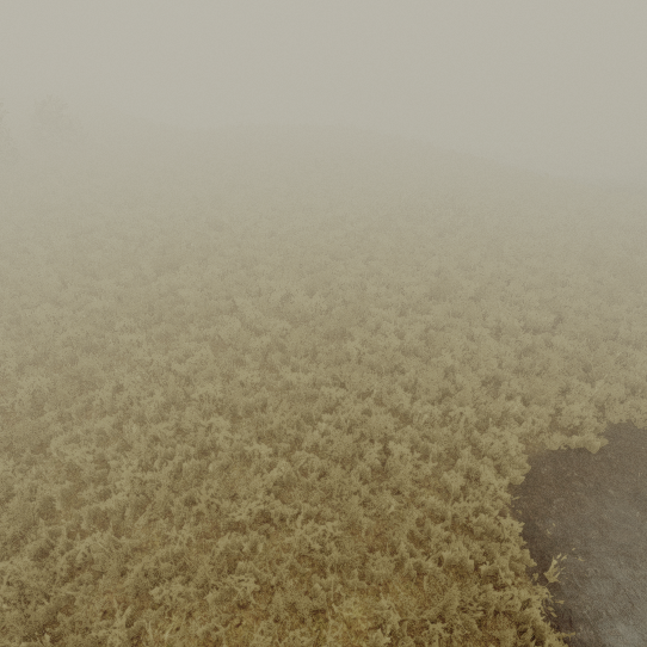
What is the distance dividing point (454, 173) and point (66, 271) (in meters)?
23.3

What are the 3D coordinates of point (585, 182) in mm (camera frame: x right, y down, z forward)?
(18381, -9965, 27518)

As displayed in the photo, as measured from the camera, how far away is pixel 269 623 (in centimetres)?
533

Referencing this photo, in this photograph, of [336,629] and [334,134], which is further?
[334,134]

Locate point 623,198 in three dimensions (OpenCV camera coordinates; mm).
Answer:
(17356, -7241, 22753)

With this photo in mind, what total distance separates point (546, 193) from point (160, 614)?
26.4m

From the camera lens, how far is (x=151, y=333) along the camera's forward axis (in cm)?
1003

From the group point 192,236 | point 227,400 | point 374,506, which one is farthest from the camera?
point 192,236

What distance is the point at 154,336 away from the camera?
9.94m

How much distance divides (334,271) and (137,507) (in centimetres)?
889

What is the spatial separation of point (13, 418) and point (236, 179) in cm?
1693

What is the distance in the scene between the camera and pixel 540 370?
397 inches

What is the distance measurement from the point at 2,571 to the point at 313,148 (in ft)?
97.4

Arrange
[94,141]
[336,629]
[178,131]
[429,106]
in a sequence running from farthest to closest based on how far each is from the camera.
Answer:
[429,106] > [178,131] > [94,141] > [336,629]

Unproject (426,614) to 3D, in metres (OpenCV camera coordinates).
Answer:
(1.40, 3.98, 5.30)

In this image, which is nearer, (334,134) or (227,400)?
(227,400)

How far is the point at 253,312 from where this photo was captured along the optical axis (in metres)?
10.6

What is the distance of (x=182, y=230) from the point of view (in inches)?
601

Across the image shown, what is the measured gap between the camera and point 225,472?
7151mm
